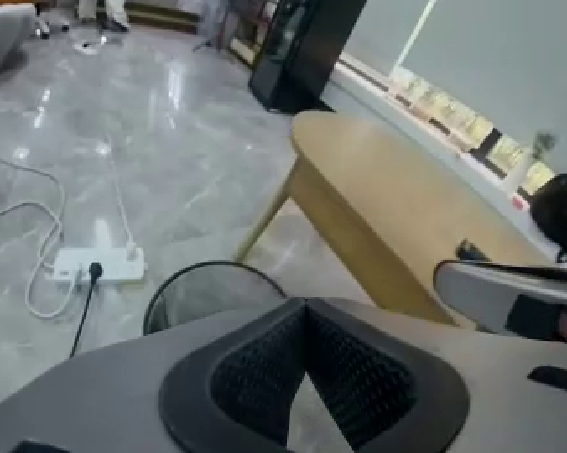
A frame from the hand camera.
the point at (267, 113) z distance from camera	153.3 centimeters
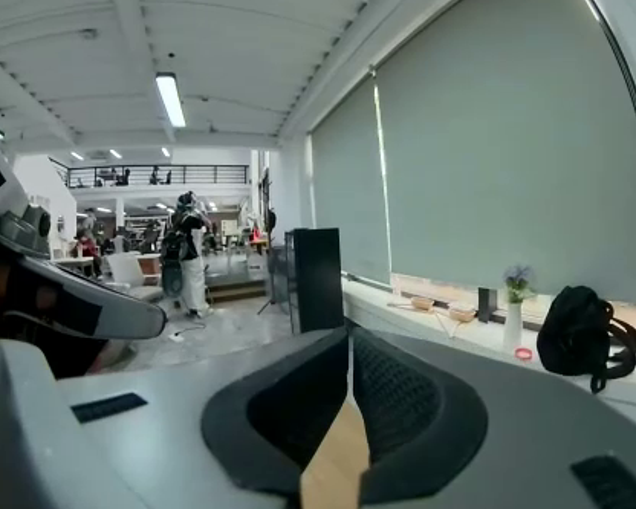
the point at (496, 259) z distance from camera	103.2 centimeters
